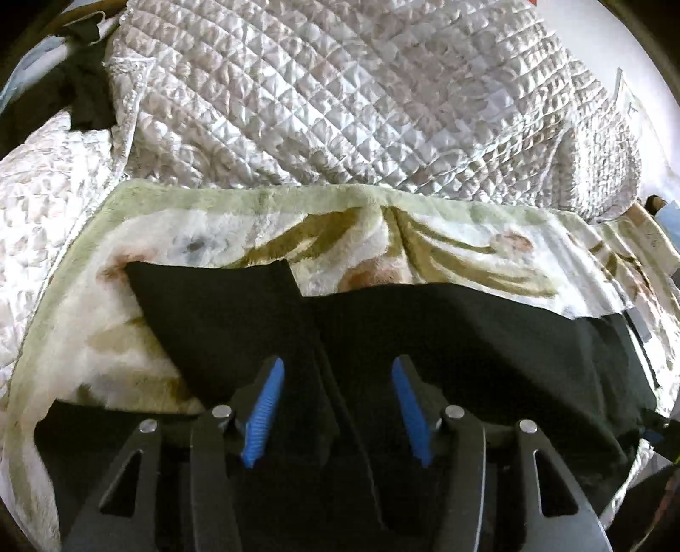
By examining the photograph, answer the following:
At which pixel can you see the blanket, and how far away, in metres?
(203, 237), 0.245 metres

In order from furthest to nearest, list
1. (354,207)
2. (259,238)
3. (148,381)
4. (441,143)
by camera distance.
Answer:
(441,143), (354,207), (259,238), (148,381)

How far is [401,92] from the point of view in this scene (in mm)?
300

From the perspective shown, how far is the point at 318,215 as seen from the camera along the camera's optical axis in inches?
11.47

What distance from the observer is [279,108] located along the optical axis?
28.9 centimetres

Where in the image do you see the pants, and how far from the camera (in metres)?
[446, 340], 0.159 metres

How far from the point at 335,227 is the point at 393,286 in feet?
0.366

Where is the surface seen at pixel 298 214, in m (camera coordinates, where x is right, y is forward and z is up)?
(-0.044, 0.293, 0.090)

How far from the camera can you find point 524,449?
0.167 feet

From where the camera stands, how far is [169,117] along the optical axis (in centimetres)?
25.2

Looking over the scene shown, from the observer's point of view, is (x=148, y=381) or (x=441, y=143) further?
(x=441, y=143)

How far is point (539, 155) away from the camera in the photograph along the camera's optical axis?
1.157 ft

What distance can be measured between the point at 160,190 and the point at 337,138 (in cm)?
26.4

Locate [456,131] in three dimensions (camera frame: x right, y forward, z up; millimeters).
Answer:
(191, 324, 253)

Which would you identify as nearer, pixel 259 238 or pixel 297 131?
pixel 259 238

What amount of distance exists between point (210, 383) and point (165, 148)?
34.6cm

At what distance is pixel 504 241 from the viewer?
12.15 inches

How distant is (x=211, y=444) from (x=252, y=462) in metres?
0.014

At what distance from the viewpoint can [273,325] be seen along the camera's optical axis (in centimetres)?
17.2
